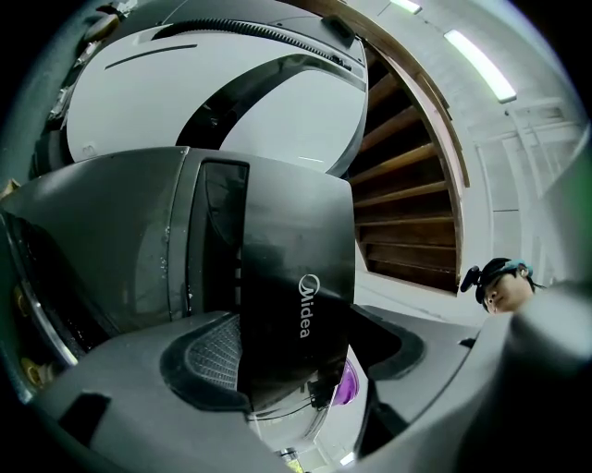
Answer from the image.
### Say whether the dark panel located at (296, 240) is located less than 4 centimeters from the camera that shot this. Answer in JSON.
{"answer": false}

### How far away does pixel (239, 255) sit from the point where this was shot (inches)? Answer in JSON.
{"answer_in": 3.2}

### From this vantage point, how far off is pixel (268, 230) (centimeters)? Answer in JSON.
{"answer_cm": 8.5}

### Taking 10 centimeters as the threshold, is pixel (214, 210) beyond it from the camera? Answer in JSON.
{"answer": false}

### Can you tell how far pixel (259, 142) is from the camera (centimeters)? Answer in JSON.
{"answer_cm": 26.1}

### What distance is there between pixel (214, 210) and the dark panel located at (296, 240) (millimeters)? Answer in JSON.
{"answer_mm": 56}

